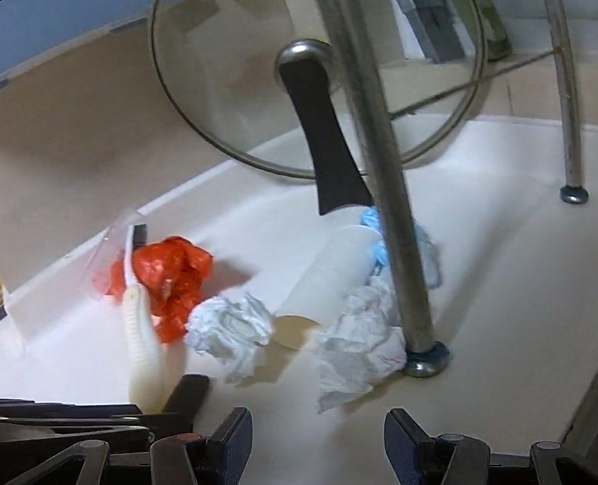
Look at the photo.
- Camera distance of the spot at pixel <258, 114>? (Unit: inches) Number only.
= 21.7
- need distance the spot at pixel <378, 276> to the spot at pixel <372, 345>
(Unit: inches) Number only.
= 3.5
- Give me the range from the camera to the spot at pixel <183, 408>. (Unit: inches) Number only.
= 9.8
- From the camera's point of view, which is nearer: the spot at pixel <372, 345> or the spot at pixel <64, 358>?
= spot at pixel <372, 345>
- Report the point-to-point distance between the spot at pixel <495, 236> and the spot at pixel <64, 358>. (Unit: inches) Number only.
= 15.4
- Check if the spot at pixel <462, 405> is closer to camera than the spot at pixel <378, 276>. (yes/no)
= Yes
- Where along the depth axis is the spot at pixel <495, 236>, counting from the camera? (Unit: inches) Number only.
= 12.8
